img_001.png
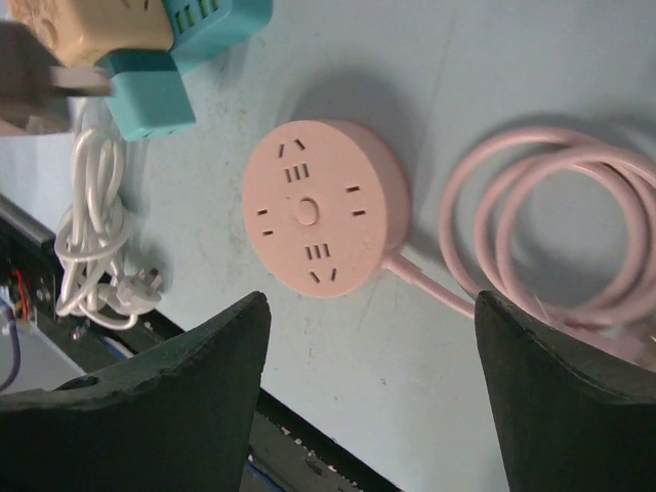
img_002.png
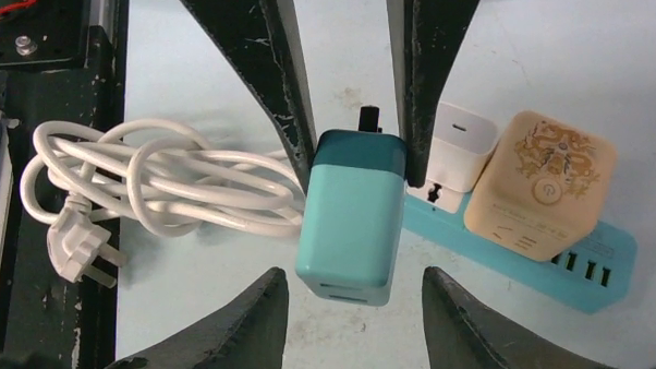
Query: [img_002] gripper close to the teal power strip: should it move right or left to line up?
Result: Right
